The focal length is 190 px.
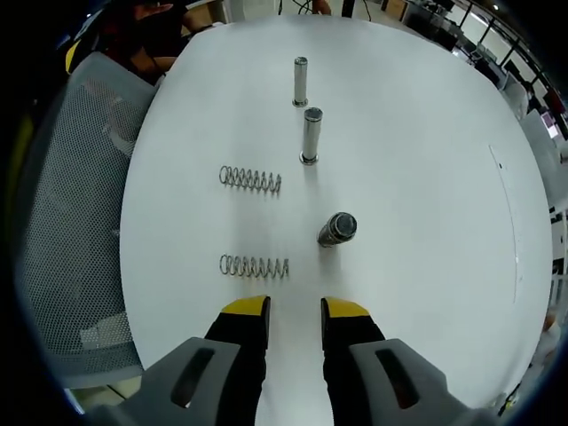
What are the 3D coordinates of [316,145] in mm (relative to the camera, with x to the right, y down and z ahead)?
(20, -56, 138)

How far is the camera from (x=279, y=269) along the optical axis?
0.142m

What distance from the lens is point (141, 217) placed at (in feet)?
0.504

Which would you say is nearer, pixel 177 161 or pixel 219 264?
pixel 219 264

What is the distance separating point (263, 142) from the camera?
0.167 meters

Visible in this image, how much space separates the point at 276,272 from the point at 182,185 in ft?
0.399

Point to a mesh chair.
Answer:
[62,222]

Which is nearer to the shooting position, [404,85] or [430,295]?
[430,295]

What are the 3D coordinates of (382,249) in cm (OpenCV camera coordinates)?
(7.7, 2.8, 14.3)

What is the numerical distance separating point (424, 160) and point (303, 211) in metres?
0.150

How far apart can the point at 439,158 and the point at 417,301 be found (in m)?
0.162

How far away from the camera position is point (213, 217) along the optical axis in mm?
152

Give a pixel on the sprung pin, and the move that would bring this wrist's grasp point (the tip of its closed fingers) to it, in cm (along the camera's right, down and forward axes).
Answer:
(337,229), offset (1.9, -5.6, -3.5)

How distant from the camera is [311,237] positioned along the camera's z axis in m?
0.147

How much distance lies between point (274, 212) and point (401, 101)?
0.723 ft

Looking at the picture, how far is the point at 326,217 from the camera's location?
0.493ft

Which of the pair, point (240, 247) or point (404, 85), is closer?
point (240, 247)

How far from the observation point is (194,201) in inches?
6.13

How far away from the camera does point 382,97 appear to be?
183mm
